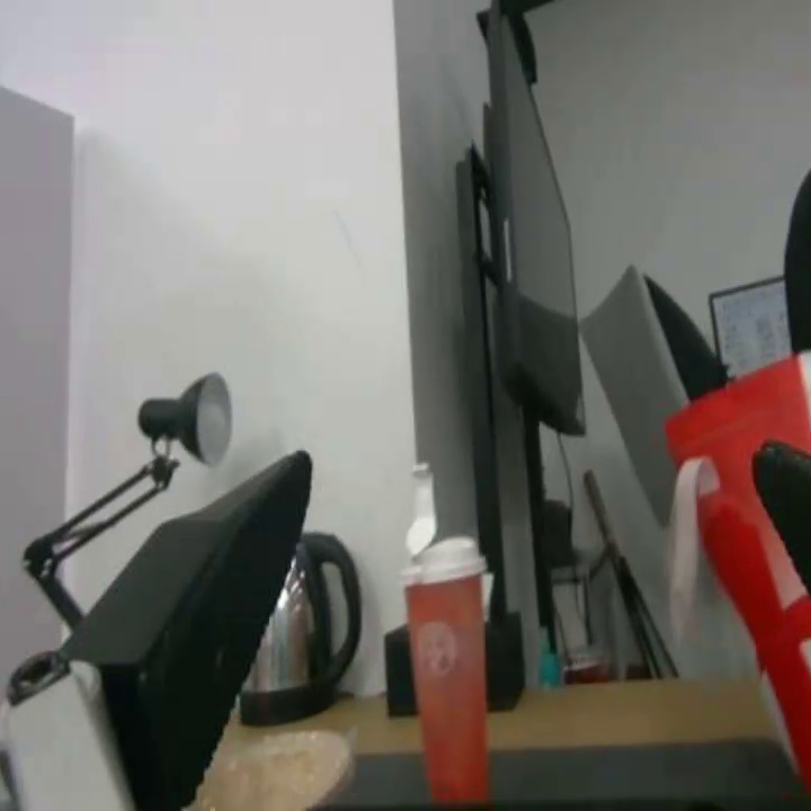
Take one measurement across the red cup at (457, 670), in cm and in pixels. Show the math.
Actual size ≈ 6.9 cm
Edges: (413, 672), (484, 670)
Apparent size = √((484 - 413)² + (672 - 670)²) = 71 px
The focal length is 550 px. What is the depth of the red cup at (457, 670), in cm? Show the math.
Depth = focal length · actual size / apparent size = 550 · 6.9 / 71 = 53.5 cm
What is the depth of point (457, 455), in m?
1.191
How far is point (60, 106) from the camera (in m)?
1.355
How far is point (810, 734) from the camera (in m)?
0.407
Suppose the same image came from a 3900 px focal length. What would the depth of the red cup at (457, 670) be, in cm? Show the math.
Depth = focal length · actual size / apparent size = 3900 · 6.9 / 71 = 379.0 cm
